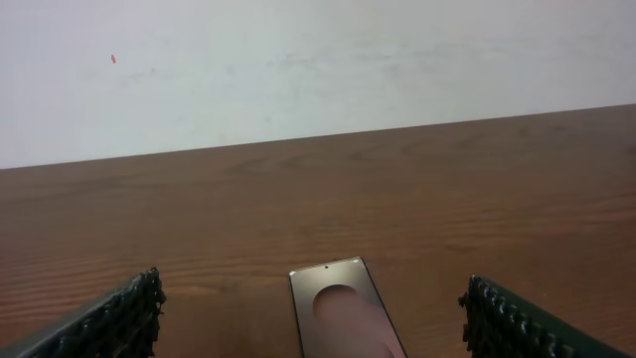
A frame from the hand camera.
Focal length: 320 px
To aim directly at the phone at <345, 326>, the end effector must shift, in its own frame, down.
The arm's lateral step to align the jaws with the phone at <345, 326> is 2.2 cm right.
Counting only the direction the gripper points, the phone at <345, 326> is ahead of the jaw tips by 12.0 cm.
